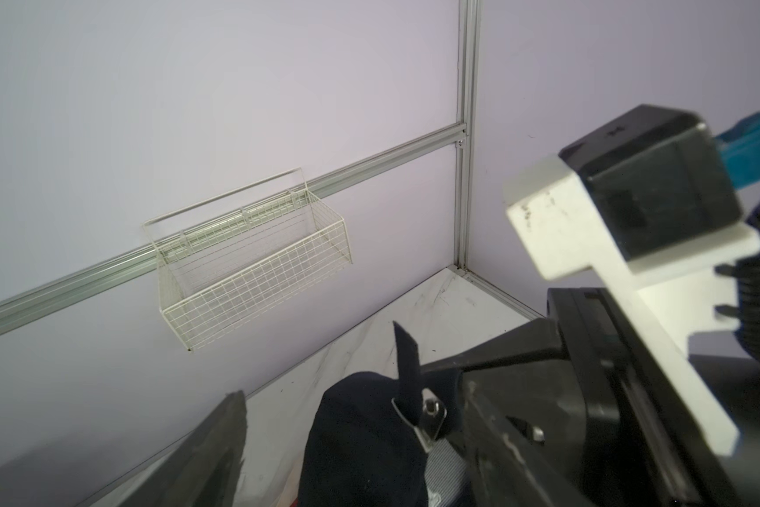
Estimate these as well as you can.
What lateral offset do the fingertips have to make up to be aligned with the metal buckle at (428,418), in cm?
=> 3.3 cm right, more or less.
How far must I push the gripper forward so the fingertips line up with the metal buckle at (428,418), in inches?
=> The metal buckle at (428,418): 1.0 in.
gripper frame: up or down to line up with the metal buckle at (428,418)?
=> You'd move down.
